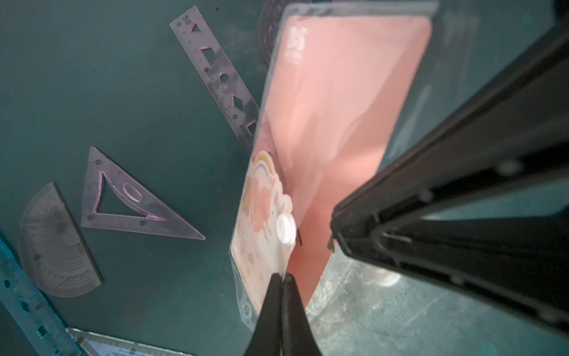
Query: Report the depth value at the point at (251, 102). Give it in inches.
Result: 6.9 in.
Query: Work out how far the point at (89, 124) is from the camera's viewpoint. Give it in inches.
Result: 7.2 in.
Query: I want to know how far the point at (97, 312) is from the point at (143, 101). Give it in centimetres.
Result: 17.6 cm.
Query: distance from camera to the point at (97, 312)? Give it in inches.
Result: 6.9 in.
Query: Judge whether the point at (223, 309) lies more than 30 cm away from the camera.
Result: No.
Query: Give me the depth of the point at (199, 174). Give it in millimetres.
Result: 176 mm.
